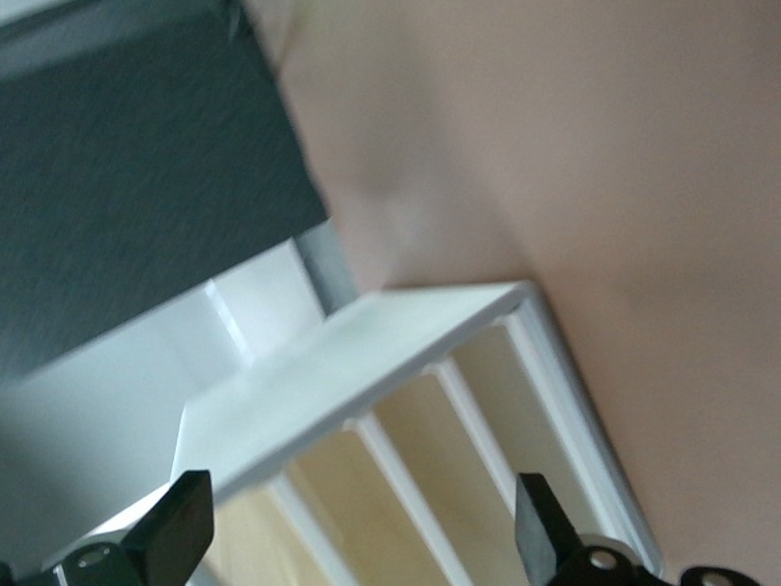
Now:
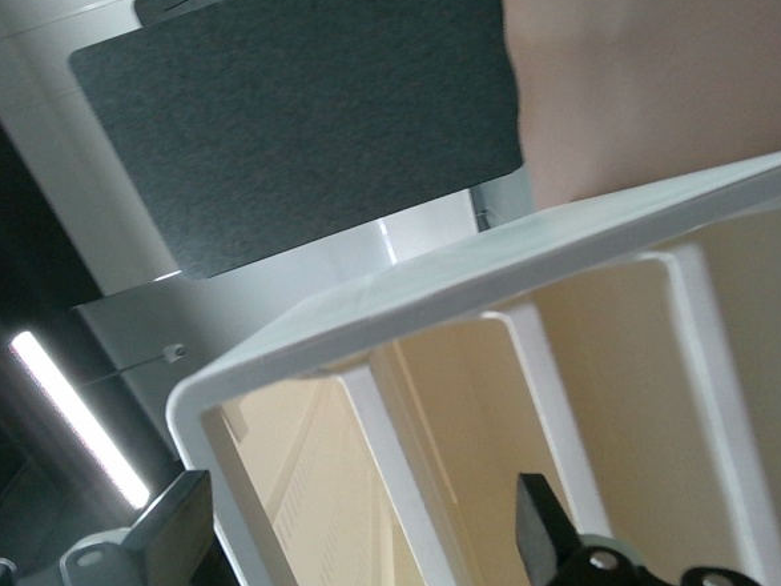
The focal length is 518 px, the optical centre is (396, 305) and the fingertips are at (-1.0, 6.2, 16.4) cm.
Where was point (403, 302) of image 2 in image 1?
[296, 434]
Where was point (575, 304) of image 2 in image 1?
[396, 397]
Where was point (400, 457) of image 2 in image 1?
[311, 523]
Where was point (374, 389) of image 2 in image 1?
[287, 486]
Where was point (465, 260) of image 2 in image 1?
[321, 378]
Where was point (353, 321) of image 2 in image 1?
[267, 452]
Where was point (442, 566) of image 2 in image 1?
[347, 584]
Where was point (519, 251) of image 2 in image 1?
[356, 379]
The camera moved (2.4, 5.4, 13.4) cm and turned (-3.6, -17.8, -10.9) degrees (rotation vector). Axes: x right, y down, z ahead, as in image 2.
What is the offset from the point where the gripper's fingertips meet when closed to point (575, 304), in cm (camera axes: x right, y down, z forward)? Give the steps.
Same point in image 1: (396, 397)
Lens distortion: small
Without the rotation = (396, 397) rotated by (3.6, 17.8, 10.9) degrees = (545, 381)
Disparity in y = 381 - 304 = 77 px
Pixels from centre = 381 - 305 = 76 px
Depth = (focal length · move down - pixels from centre · move ahead) / disparity = (518 · 5.4 - 76 · 13.4) / 77 = (2797.2 - 1018.4) / 77 = 1778.8 / 77 = 23.1 cm
Right of the camera = (x - centre x) · depth / focal length = (575 - 396) · 23.1 / 518 = 8.0 cm
Down from the camera = (y - centre y) · depth / focal length = (304 - 305) · 23.1 / 518 = 0.0 cm
From the fingertips = (right, down, depth) - fingertips = (8.0, 0.0, 23.1) - (-1.0, 6.2, 16.4) = (9.0, -6.2, 6.7) cm
Between the fingers? no
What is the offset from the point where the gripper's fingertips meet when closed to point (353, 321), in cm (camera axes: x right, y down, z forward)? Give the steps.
Same point in image 1: (267, 452)
Lens distortion: small
Without the rotation = (267, 452) rotated by (3.6, 17.8, 10.9) degrees = (409, 402)
Disparity in y = 402 - 321 = 81 px
Pixels from centre = 402 - 305 = 97 px
Depth = (focal length · move down - pixels from centre · move ahead) / disparity = (518 · 5.4 - 97 · 13.4) / 81 = (2797.2 - 1299.8) / 81 = 1497.4 / 81 = 18.5 cm
Right of the camera = (x - centre x) · depth / focal length = (353 - 396) · 18.5 / 518 = -1.5 cm
Down from the camera = (y - centre y) · depth / focal length = (321 - 305) · 18.5 / 518 = 0.6 cm
From the fingertips = (right, down, depth) - fingertips = (-1.5, 0.6, 18.5) - (-1.0, 6.2, 16.4) = (-0.5, -5.6, 2.1) cm
Between the fingers? no
